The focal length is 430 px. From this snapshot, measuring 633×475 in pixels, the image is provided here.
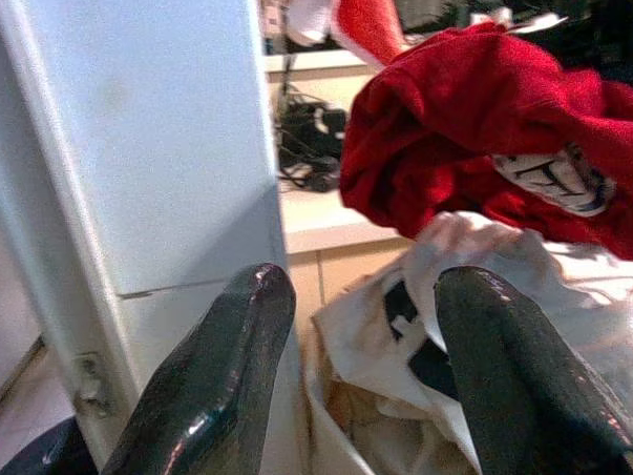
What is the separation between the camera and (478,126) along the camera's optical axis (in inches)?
9.22

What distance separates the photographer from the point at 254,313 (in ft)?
0.244

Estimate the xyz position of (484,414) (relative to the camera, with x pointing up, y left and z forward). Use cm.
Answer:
(-3.2, -3.0, 7.6)

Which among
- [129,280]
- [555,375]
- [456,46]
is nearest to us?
[555,375]

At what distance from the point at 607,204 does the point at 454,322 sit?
0.725ft

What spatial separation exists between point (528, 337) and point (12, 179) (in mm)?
297

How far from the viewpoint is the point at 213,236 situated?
316 millimetres

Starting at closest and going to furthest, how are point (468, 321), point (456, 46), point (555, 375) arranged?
point (555, 375), point (468, 321), point (456, 46)

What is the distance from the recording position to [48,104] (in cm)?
25.6

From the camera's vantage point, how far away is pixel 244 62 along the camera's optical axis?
28.1cm

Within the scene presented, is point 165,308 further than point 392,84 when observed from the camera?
Yes

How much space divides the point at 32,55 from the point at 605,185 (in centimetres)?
33.6

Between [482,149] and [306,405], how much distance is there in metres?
0.265

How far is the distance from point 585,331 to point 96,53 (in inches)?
13.68

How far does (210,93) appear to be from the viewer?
0.281 m

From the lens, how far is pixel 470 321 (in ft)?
0.273

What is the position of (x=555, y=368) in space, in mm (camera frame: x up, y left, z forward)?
(-19, -35, 61)

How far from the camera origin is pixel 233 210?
31.3 cm

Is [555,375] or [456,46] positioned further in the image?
[456,46]

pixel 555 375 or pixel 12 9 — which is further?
pixel 12 9

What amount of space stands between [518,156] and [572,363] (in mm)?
206

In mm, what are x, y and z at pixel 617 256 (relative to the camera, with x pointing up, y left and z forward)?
(-12, -194, 268)

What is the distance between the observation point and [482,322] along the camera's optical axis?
7.7 cm
